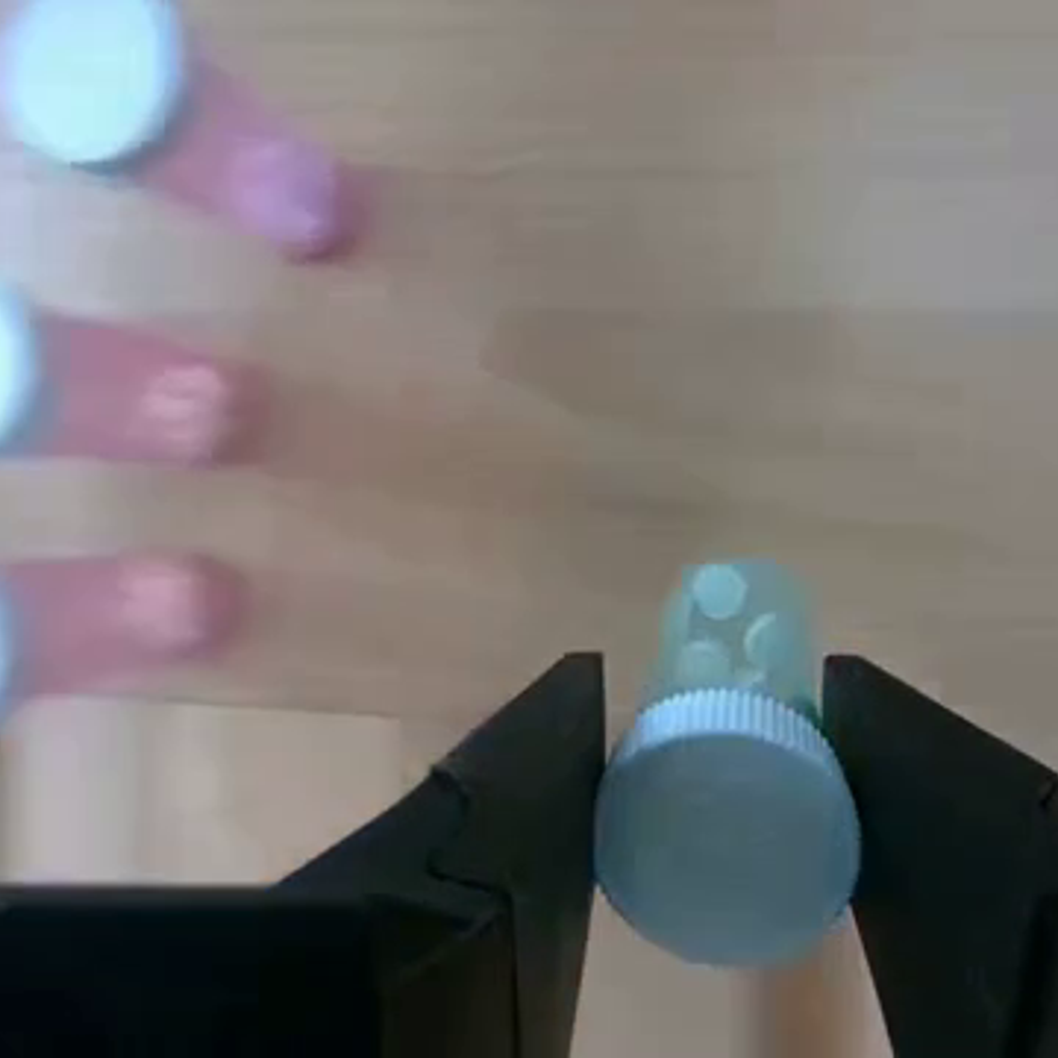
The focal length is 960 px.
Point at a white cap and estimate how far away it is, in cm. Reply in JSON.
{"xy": [730, 839], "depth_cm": 8.6}
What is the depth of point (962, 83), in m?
0.16
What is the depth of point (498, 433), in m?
0.18
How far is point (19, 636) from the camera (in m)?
0.14
